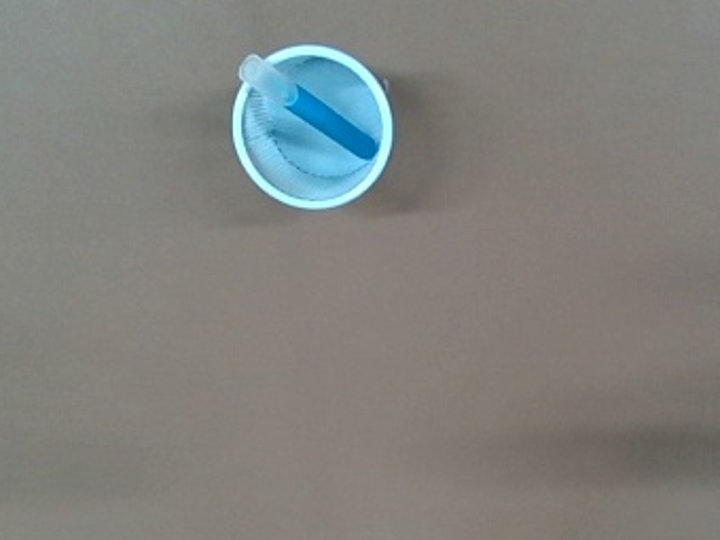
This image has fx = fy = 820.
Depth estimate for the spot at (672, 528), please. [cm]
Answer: 62.2 cm
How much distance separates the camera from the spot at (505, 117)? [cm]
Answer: 56.1 cm
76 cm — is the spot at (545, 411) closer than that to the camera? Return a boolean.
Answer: True
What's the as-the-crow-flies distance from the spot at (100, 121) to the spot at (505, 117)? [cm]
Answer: 27.3 cm
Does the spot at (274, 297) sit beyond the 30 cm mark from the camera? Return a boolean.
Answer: True
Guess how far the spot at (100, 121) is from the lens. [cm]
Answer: 58.4 cm
